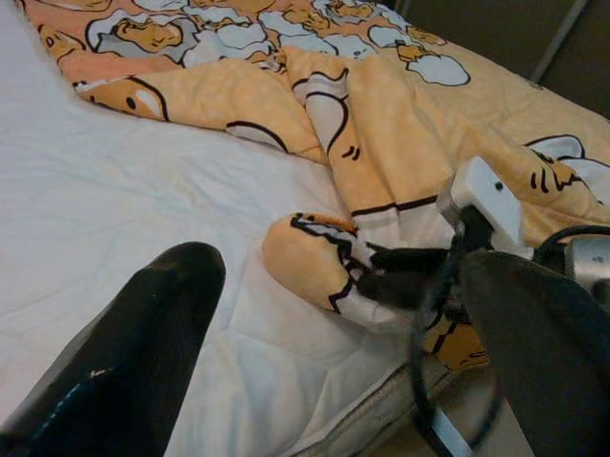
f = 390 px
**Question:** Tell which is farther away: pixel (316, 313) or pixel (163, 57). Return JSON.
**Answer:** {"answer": "pixel (163, 57)"}

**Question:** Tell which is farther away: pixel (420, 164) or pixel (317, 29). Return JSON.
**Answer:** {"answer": "pixel (317, 29)"}

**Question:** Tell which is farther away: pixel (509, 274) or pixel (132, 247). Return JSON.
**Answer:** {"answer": "pixel (132, 247)"}

